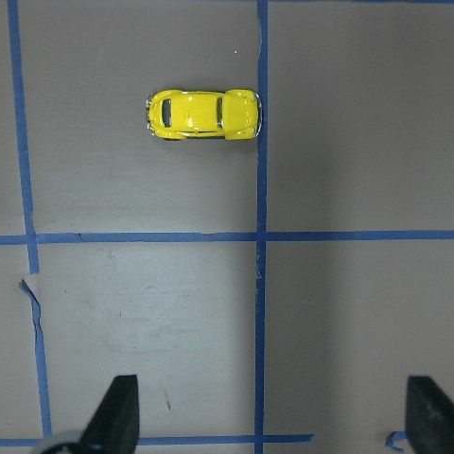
Input: How far the fingers are from the car in inches? Reply in plain English.
Output: It's 12.0 inches.
